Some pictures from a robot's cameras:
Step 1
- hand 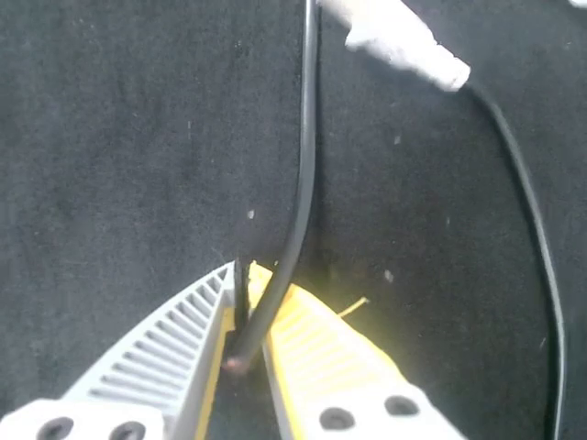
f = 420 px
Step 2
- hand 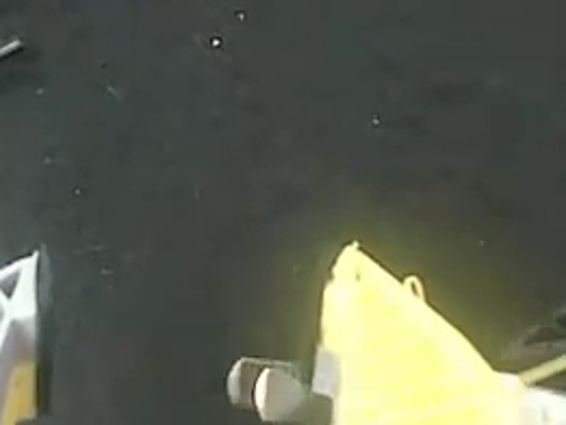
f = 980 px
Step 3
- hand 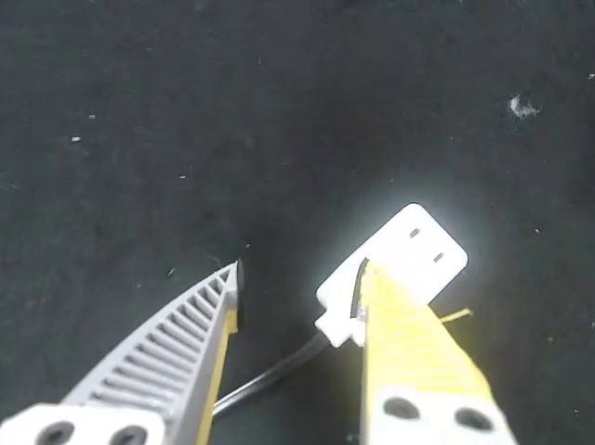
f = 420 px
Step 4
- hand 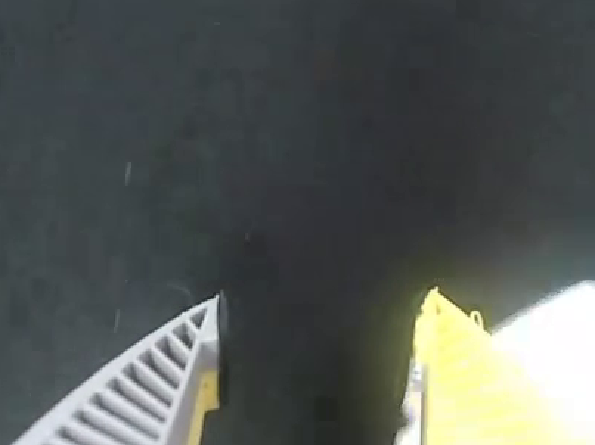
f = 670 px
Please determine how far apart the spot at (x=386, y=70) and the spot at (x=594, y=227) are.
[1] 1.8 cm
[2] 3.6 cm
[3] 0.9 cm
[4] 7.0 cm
4
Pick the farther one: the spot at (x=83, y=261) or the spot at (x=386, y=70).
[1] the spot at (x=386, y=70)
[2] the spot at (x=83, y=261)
1
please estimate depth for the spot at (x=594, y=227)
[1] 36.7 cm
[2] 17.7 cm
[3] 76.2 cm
2
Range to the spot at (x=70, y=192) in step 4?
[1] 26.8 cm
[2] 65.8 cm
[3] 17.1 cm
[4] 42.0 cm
3
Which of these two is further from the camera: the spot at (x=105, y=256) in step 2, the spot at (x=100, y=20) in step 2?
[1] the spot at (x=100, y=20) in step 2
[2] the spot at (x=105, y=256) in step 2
1
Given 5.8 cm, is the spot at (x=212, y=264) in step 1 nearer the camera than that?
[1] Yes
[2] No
2
